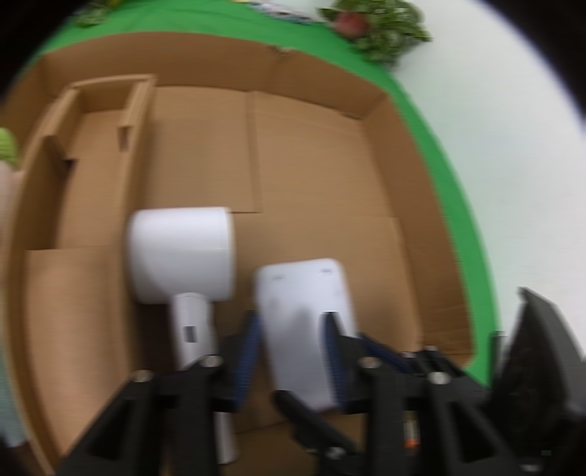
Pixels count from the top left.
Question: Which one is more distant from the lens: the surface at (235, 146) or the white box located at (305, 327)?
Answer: The surface at (235, 146).

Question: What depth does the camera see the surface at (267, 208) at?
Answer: 19.8 cm.

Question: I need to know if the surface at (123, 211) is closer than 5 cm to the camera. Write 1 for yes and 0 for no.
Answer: 0

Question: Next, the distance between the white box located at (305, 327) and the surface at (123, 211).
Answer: 12.9 cm.

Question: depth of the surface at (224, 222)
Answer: 11.8 cm.

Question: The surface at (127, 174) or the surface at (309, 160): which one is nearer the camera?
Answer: The surface at (127, 174).

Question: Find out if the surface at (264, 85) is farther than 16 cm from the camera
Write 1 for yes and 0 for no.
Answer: 1

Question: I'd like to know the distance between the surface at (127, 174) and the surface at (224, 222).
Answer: 6.1 cm.

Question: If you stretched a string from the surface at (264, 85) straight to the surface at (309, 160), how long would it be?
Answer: 11.6 cm.

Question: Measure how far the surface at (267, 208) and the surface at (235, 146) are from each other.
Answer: 7.2 cm.

